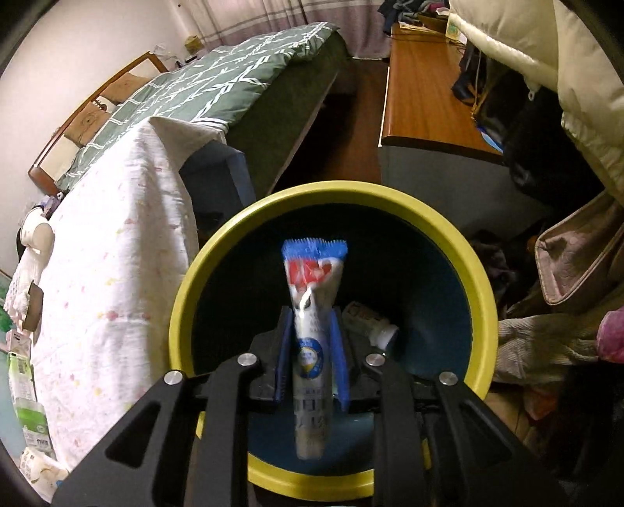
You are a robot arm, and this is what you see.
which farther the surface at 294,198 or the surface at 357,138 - the surface at 357,138
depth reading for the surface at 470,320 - 12.9 cm
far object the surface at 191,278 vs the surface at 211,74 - the surface at 211,74
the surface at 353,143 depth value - 130.3 cm
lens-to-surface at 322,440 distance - 9.0 cm
